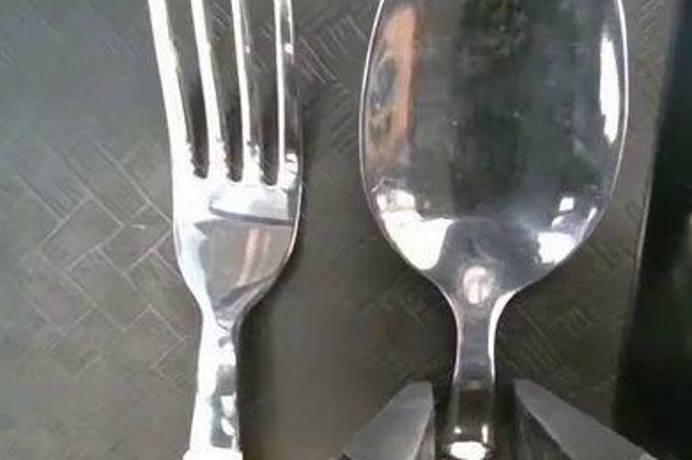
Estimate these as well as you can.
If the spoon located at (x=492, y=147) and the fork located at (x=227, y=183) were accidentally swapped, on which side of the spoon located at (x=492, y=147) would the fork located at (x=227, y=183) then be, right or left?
right
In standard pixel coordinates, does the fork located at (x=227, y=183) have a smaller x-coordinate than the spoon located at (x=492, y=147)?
yes
